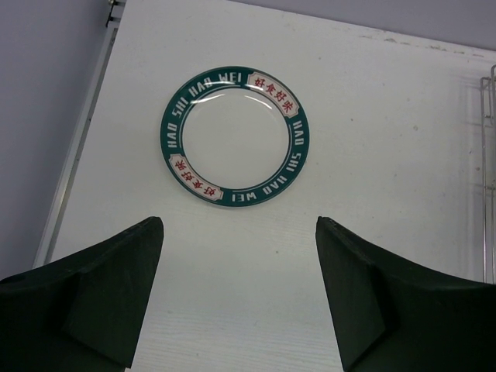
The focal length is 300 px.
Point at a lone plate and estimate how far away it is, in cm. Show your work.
Pixel: (234, 136)
Endpoints: (160, 136), (308, 136)
Apparent span = 308 - 160 = 148 px
True span: about 19.7 cm
Depth = focal length * true span / apparent span = 300 * 19.7 / 148 = 39.9 cm
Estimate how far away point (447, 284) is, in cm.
6.4
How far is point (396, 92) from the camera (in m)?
0.455
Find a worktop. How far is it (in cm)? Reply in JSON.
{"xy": [387, 116], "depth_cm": 44.5}
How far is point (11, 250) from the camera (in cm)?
36.9
